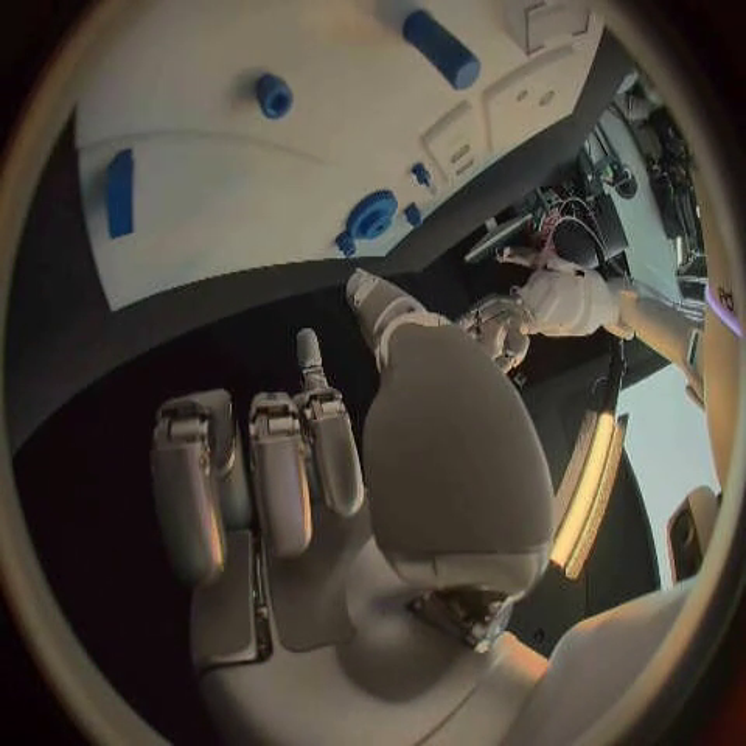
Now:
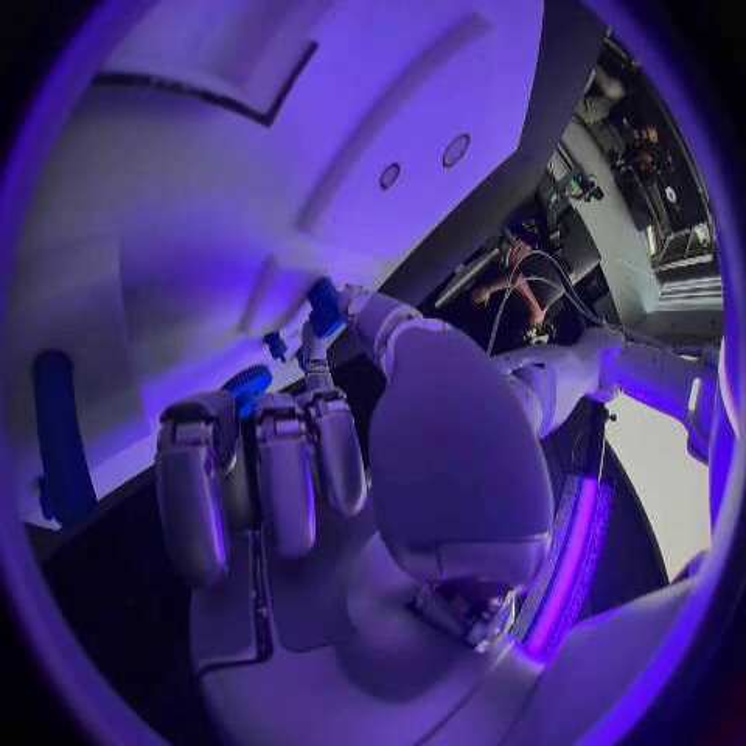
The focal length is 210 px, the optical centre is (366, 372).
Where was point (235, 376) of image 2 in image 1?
[381, 190]
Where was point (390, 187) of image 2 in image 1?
[516, 103]
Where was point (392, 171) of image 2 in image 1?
[521, 95]
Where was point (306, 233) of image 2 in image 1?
[481, 103]
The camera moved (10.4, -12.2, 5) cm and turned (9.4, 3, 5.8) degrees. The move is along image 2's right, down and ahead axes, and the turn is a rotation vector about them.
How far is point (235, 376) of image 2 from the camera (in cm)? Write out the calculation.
In image 1: (381, 190)
Lens distortion: too large to triangulate
Estimated depth: about 15.9 cm
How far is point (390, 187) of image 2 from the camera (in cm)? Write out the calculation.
In image 1: (516, 103)
Lens distortion: too large to triangulate
Estimated depth: about 9.3 cm
